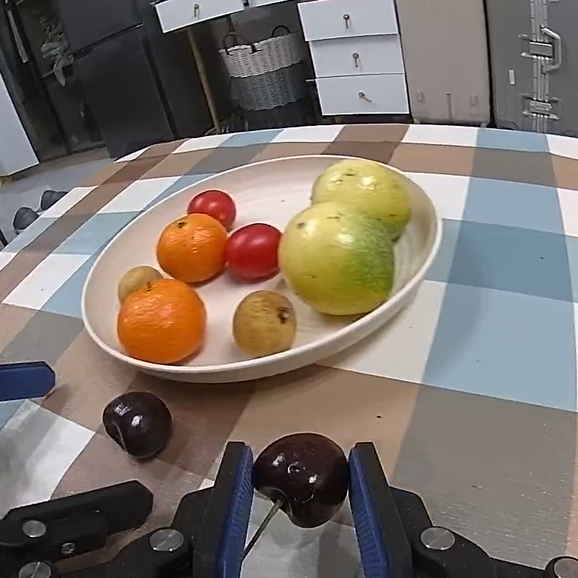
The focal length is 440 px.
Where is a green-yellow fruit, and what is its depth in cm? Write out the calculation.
Pixel: (335, 253)
Edge pixels: (278, 259), (394, 259)
Apparent size = 394 - 278 = 116 px
Real size ≈ 4.8 cm
Distance from the camera = focal length × real size / apparent size = 440 × 4.8 / 116 = 18.2 cm
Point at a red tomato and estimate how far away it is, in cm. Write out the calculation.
Pixel: (251, 247)
Edge pixels: (249, 281), (255, 223)
Apparent size = √((255 - 249)² + (281 - 223)²) = 58 px
Real size ≈ 3.0 cm
Distance from the camera = focal length × real size / apparent size = 440 × 3.0 / 58 = 22.8 cm
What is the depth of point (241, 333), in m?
0.179
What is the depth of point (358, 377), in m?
0.180
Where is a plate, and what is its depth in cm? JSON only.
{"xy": [268, 191], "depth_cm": 29.8}
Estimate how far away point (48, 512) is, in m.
0.112
